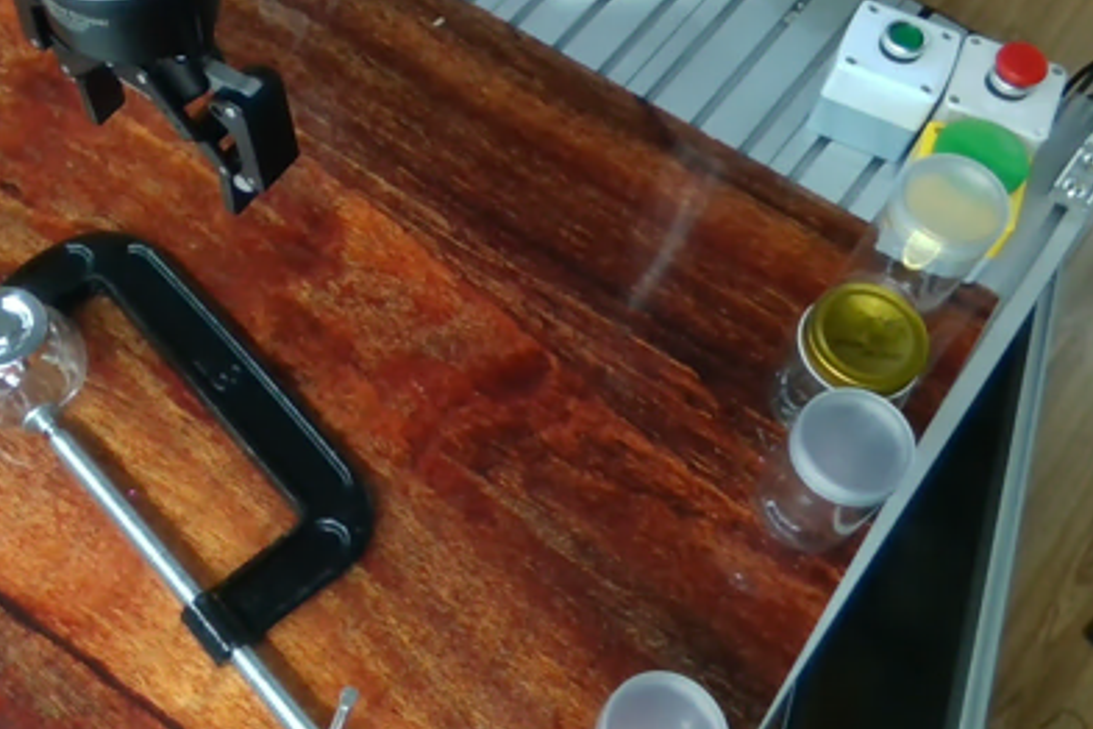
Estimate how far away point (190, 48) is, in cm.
53.7
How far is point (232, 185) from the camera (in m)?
0.61
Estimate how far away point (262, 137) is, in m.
0.56
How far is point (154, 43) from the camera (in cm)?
52.3
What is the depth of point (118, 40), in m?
0.52
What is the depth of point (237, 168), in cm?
58.7
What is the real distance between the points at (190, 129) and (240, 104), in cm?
4.3
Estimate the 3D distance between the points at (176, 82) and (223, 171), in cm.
5.1
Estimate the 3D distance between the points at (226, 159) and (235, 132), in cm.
3.3
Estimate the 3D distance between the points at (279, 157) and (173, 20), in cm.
8.7
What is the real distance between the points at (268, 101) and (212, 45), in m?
0.03
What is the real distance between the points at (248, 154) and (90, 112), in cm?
12.9
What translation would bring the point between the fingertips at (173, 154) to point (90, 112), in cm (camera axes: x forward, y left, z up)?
0.1, 4.2, 2.1
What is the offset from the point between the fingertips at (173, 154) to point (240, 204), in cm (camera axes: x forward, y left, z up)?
-2.6, -3.7, -2.7
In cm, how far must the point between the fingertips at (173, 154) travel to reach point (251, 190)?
6.1
